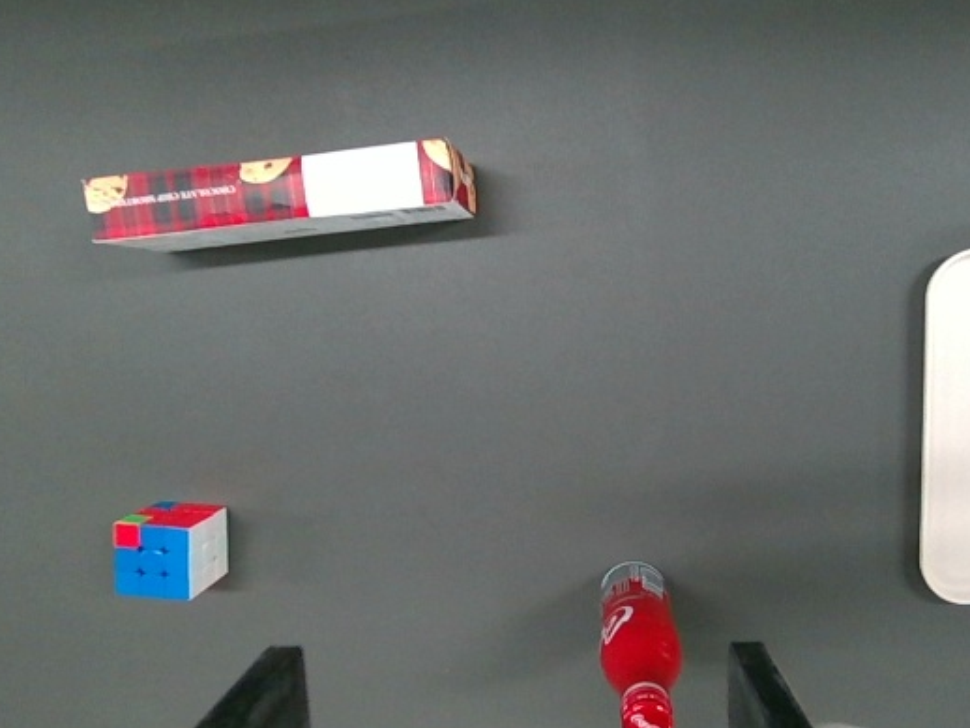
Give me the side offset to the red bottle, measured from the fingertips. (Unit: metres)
0.06 to the right
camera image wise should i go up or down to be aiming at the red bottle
down
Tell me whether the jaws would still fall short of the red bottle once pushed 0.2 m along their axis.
Yes.
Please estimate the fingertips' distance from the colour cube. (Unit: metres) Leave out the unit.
0.45
